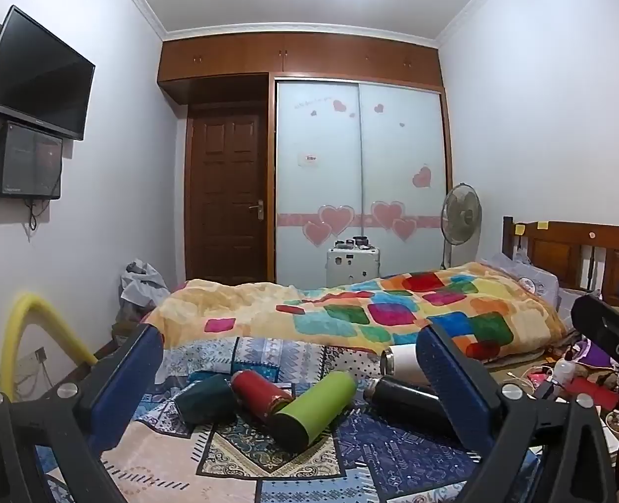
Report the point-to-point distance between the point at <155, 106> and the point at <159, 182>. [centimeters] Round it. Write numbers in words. seventy centimetres
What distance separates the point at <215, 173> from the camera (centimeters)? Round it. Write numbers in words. two hundred eighty-seven centimetres
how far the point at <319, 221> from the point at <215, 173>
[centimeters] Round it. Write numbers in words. one hundred twenty-five centimetres
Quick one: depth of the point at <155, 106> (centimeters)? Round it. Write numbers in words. two hundred sixteen centimetres
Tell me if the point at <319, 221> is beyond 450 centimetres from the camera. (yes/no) no
